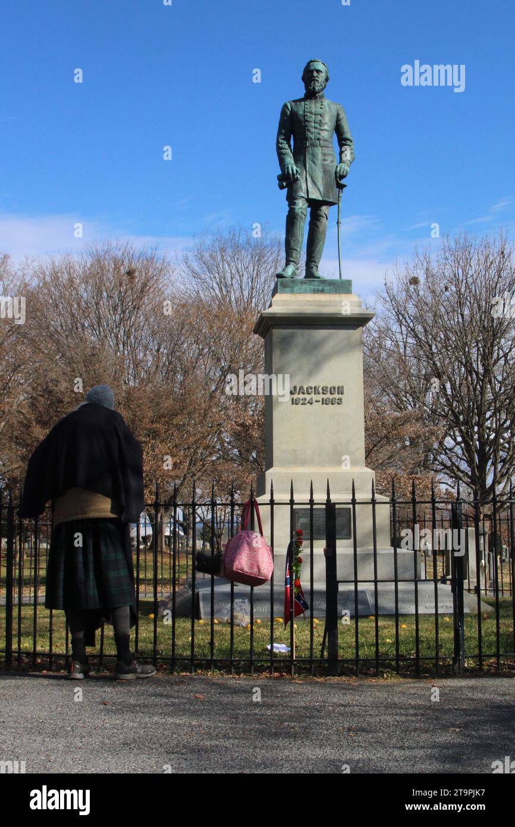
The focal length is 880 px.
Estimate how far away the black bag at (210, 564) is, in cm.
686.3
